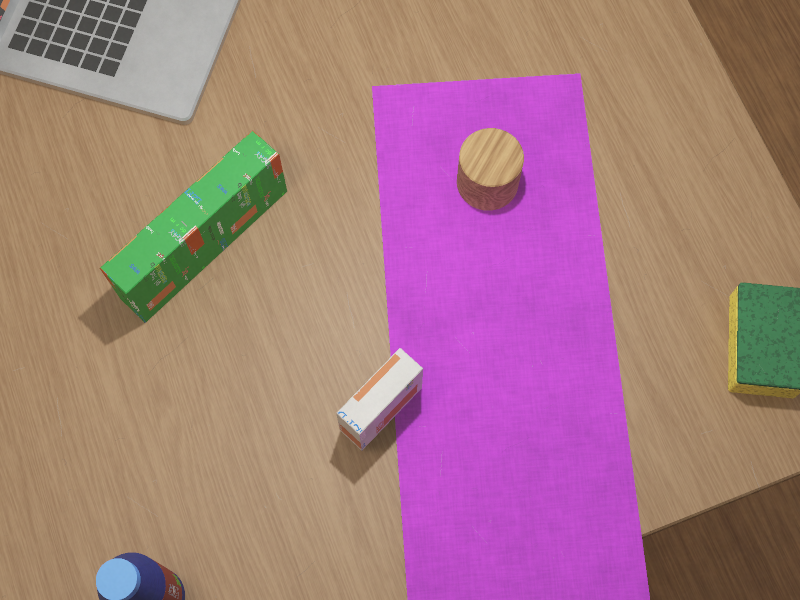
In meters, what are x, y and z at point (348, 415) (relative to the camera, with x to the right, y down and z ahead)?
(-0.043, 0.096, 0.999)

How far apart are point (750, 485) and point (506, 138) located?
375 mm

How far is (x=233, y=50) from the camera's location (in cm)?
118.8

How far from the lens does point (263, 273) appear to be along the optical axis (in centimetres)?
111.2

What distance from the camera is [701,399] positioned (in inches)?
42.27

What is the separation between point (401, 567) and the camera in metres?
1.026

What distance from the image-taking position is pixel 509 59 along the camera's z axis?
3.886ft

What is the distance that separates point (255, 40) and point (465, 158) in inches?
10.33

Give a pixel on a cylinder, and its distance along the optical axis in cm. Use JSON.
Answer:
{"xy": [489, 168], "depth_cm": 108.3}

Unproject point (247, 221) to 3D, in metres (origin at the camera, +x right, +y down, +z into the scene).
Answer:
(-0.141, -0.073, 1.114)

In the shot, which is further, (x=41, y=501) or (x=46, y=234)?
(x=46, y=234)

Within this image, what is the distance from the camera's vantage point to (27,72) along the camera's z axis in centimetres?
116.6

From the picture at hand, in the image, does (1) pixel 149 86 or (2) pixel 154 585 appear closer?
(2) pixel 154 585

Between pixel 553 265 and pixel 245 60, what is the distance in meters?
0.365

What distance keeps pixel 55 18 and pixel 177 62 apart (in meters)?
0.132

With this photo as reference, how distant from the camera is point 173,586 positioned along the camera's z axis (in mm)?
967

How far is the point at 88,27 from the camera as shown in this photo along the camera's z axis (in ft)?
3.875
